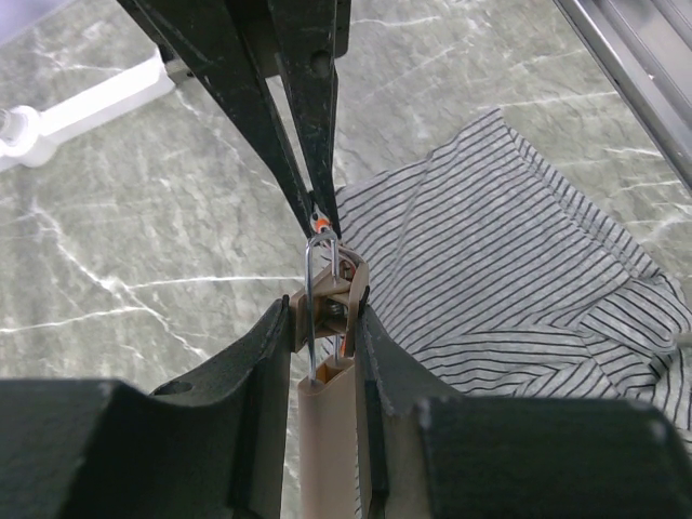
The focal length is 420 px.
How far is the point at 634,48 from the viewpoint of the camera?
0.292 metres

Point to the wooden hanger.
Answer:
[327, 415]

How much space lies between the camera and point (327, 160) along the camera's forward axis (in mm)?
157

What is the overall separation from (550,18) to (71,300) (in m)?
0.469

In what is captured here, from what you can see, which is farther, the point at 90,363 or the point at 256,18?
the point at 90,363

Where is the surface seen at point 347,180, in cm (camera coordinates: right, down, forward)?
(0.2, -6.5, 33.3)

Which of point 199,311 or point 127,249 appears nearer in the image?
point 199,311

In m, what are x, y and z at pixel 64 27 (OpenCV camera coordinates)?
(-0.329, -0.276, 0.492)

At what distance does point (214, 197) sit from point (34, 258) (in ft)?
0.680

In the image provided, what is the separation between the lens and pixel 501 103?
312mm

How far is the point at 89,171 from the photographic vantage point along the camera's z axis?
42.2 cm

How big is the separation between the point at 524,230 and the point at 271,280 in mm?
188

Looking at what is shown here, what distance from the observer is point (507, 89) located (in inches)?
12.32

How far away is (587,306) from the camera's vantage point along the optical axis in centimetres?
25.5

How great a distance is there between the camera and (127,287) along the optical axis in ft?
1.223

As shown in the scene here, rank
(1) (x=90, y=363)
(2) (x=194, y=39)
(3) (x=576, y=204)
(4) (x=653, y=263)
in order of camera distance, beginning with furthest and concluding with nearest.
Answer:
(1) (x=90, y=363) > (3) (x=576, y=204) > (4) (x=653, y=263) > (2) (x=194, y=39)

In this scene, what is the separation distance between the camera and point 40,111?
18.27 inches

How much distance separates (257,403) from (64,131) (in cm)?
46.7
